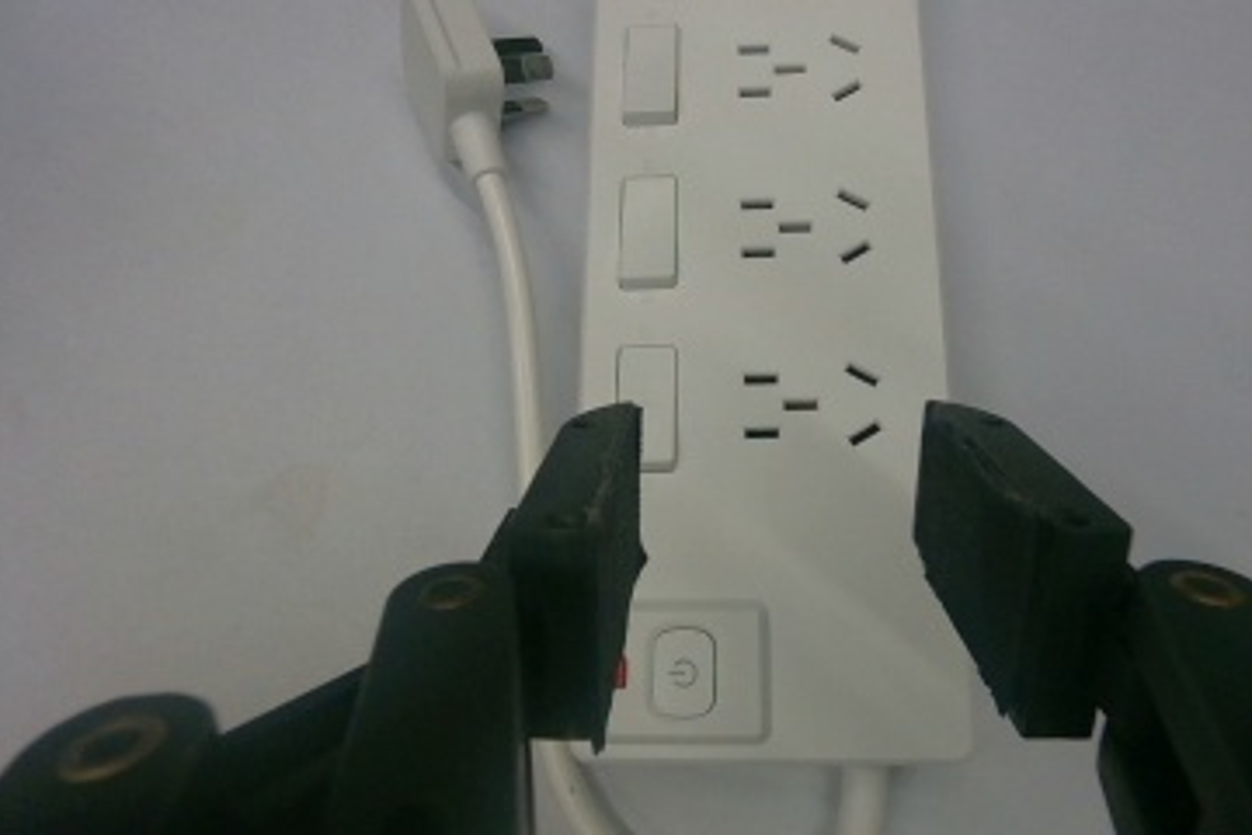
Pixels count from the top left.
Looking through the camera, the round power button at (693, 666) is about 16.1 centimeters away.
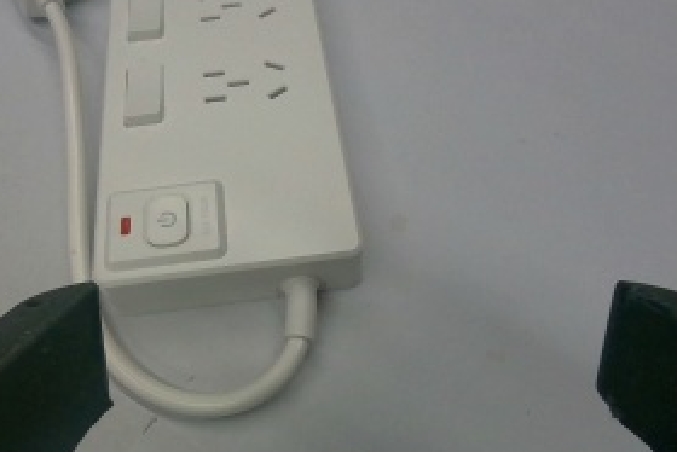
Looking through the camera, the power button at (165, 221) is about 16.9 centimeters away.
